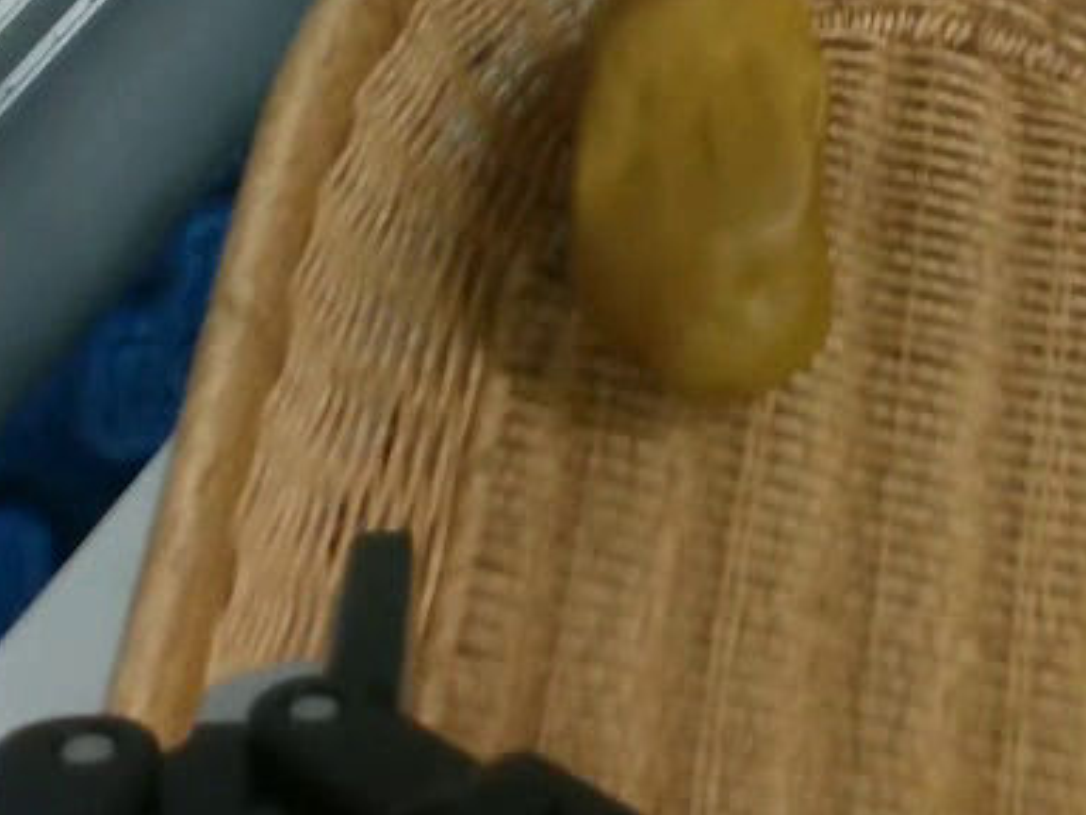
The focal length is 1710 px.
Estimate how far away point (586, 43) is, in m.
0.367
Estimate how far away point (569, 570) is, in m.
0.362
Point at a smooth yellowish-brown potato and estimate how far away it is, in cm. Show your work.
Pixel: (702, 179)
Endpoints: (572, 182), (824, 182)
Size in the image = 824 − 572 = 252 px
Actual size ≈ 5.0 cm
Depth = focal length × actual size ÷ size in the image = 1710 × 5.0 ÷ 252 = 33.9 cm
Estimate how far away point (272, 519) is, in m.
0.340
